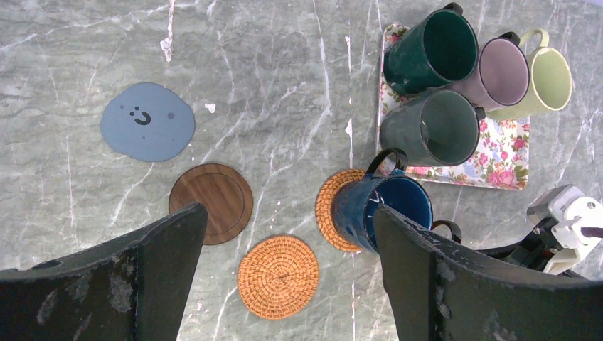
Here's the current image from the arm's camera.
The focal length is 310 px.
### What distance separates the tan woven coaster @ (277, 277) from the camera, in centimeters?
36.3 cm

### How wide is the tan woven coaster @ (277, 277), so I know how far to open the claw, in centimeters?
9.8 cm

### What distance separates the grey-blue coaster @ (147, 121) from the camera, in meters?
0.324 m

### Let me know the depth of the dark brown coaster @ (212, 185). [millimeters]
340 mm

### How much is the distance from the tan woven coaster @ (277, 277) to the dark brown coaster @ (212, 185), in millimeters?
133 mm

